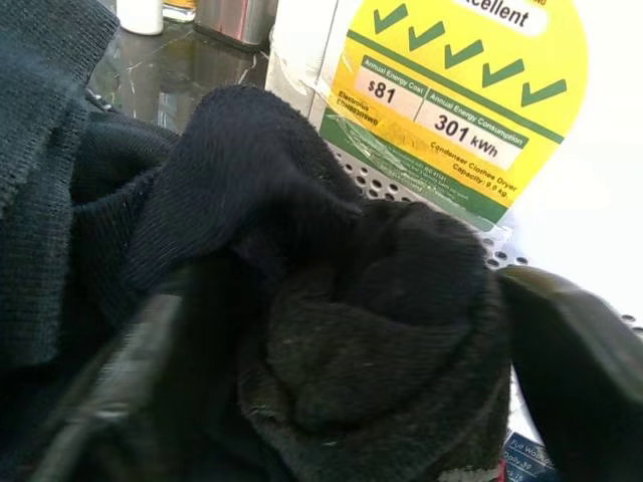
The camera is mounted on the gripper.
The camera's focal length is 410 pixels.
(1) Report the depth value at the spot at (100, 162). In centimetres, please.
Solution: 10
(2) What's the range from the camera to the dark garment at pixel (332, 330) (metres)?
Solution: 0.07
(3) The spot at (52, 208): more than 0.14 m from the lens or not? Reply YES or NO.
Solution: NO.
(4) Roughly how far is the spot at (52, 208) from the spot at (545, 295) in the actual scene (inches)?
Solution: 4
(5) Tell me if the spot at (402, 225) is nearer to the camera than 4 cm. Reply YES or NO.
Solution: NO.
